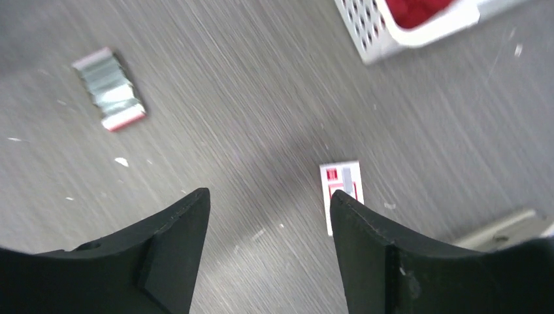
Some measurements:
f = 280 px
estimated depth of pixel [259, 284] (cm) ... 28
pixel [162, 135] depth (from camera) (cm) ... 28
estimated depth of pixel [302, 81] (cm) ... 28
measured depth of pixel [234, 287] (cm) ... 28
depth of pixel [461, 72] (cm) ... 29
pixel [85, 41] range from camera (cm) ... 28
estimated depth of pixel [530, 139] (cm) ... 29
